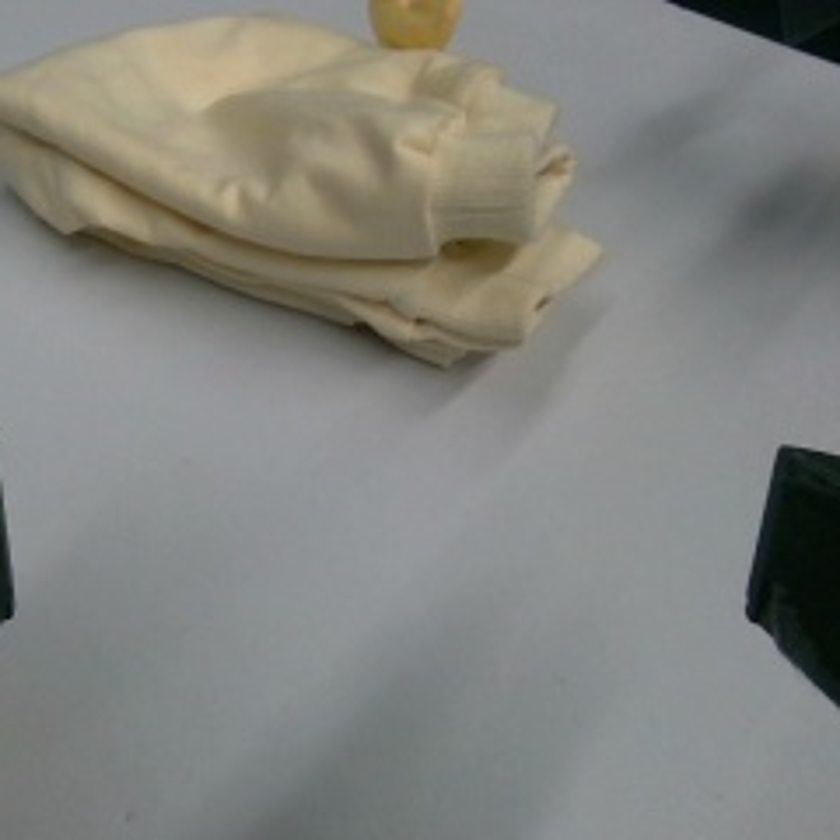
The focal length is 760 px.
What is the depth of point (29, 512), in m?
0.198
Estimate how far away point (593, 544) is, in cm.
21.4
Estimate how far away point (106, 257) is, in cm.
26.8
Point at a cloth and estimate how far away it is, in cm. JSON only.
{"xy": [313, 166], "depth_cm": 21.4}
